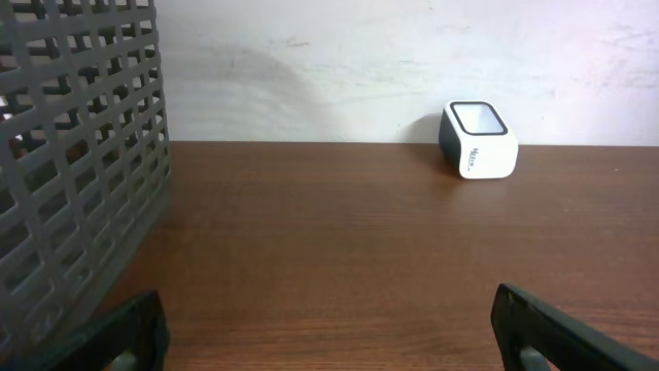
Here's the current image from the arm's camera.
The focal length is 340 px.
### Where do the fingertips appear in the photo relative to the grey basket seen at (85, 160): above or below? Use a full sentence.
In the photo, the fingertips are below the grey basket seen at (85, 160).

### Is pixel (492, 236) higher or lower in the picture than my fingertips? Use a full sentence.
In the picture, pixel (492, 236) appears higher than the fingertips.

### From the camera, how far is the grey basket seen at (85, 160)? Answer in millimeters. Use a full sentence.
The estimated depth of the grey basket seen at (85, 160) from the camera is 244 mm.

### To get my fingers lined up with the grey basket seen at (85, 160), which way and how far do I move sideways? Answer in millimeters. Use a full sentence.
To line the gripper up with the grey basket seen at (85, 160), it needs to move 180 mm left.

